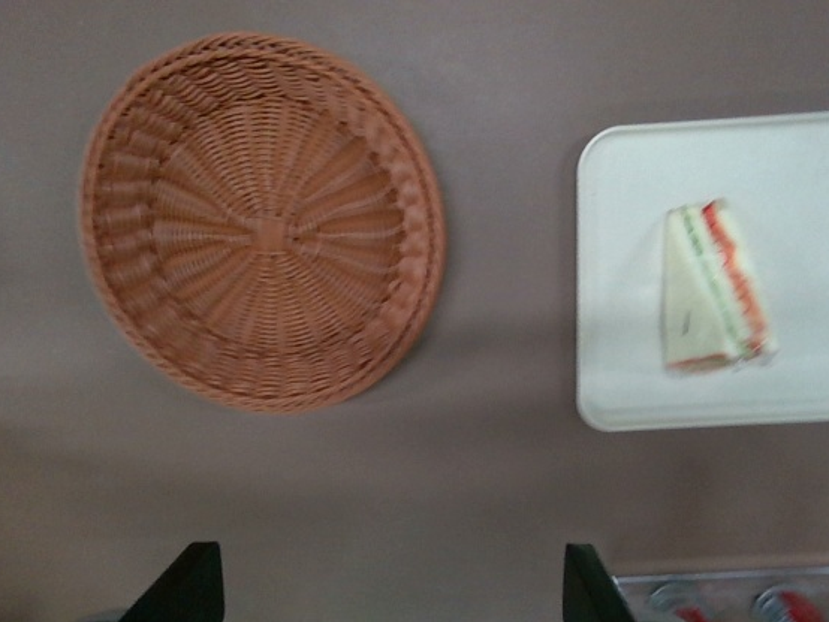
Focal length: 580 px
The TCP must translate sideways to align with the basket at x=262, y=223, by 14 centimeters left.
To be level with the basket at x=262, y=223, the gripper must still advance 36 centimeters.
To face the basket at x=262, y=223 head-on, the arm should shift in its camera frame up.
